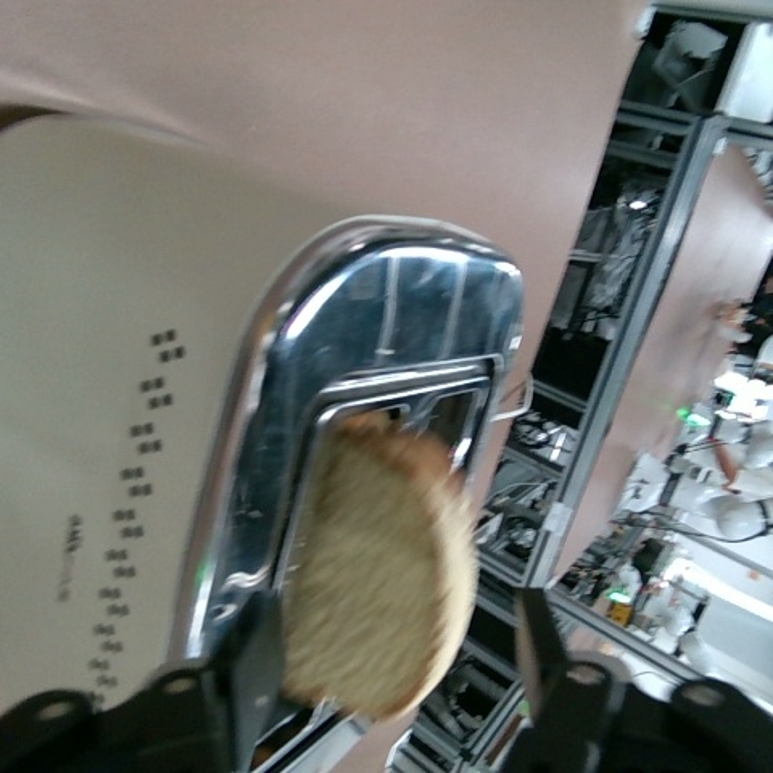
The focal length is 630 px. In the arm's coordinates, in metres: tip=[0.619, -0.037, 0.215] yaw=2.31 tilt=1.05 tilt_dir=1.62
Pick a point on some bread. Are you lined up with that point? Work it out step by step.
Bread: at (384, 554)
Going straight down, the gripper lands at: (297, 545)
Offset right in the image ≈ 0.015 m
Offset up in the image ≈ -0.006 m
Image right, in the arm's axes = (cos(yaw), sin(yaw)) = (cos(2.31), sin(2.31)) = (-0.674, 0.739)
Image up, in the arm's axes = (-sin(yaw), cos(yaw)) = (-0.739, -0.674)
Move = offset right × image right + offset up × image up = 0.015 × (-0.674, 0.739) + (-0.006) × (-0.739, -0.674) = (-0.006, 0.015) m
Target = tip + move = (0.619, -0.037) + (-0.006, 0.015) = (0.613, -0.022) m
Length of the move = √((-0.006)² + 0.015²) = 0.016 m
Lined up (within 0.02 m)? 0.016 < 0.02, so yes
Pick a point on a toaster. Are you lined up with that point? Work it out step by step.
Toaster: at (70, 369)
Going straight down, the gripper lands at: (297, 545)
Offset right in the image ≈ -0.012 m
Offset up in the image ≈ 0.038 m
Image right, in the arm's axes = (cos(yaw), sin(yaw)) = (cos(2.31), sin(2.31)) = (-0.674, 0.739)
Image up, in the arm's axes = (-sin(yaw), cos(yaw)) = (-0.739, -0.674)
Move = offset right × image right + offset up × image up = -0.012 × (-0.674, 0.739) + 0.038 × (-0.739, -0.674) = (-0.020, -0.034) m
Target = tip + move = (0.619, -0.037) + (-0.020, -0.034) = (0.599, -0.071) m
Length of the move = √((-0.020)² + (-0.034)²) = 0.039 m
Lined up (within 0.02 m)? 0.039 ≥ 0.02, so no
